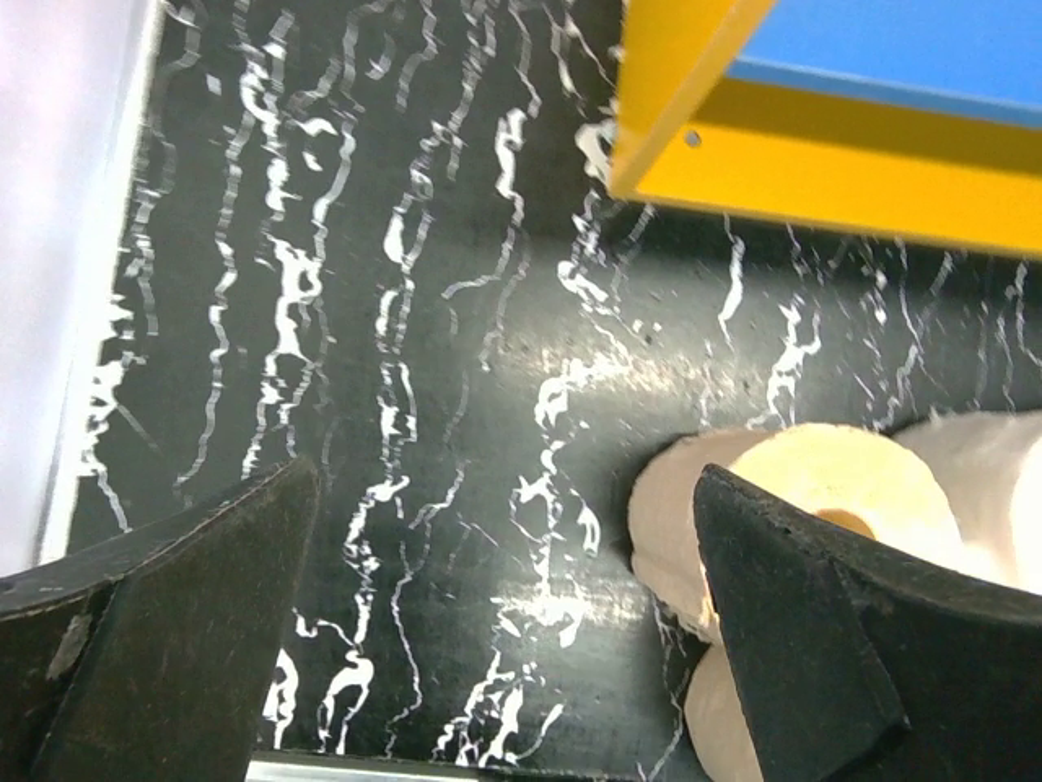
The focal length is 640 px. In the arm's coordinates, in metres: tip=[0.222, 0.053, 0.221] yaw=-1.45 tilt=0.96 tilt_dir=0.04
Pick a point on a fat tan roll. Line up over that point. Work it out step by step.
Fat tan roll: pixel (852, 476)
Spot straight below the gripper: (465, 458)
Error right in the image ~ 0.156 m
Error up in the image ~ -0.005 m
Image right, in the arm's axes = (cos(yaw), sin(yaw)) = (cos(-1.45), sin(-1.45)) = (0.121, -0.993)
Image up, in the arm's axes = (-sin(yaw), cos(yaw)) = (0.993, 0.121)
Move = error right * image right + error up * image up = 0.156 * (0.121, -0.993) + (-0.005) * (0.993, 0.121) = (0.014, -0.156) m
Target = tip + move = (0.222, 0.053) + (0.014, -0.156) = (0.236, -0.103) m
Distance to move = sqrt(0.014**2 + (-0.156)**2) = 0.157 m
Lined up already (within 0.02 m)? 0.157 >= 0.02, so no
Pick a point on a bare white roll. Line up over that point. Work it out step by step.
Bare white roll: pixel (982, 456)
Spot straight below the gripper: (465, 458)
Error right in the image ~ 0.247 m
Error up in the image ~ 0.003 m
Image right, in the arm's axes = (cos(yaw), sin(yaw)) = (cos(-1.45), sin(-1.45)) = (0.121, -0.993)
Image up, in the arm's axes = (-sin(yaw), cos(yaw)) = (0.993, 0.121)
Move = error right * image right + error up * image up = 0.247 * (0.121, -0.993) + 0.003 * (0.993, 0.121) = (0.033, -0.245) m
Target = tip + move = (0.222, 0.053) + (0.033, -0.245) = (0.255, -0.192) m
Distance to move = sqrt(0.033**2 + (-0.245)**2) = 0.247 m
Lined up already (within 0.02 m)? 0.247 >= 0.02, so no
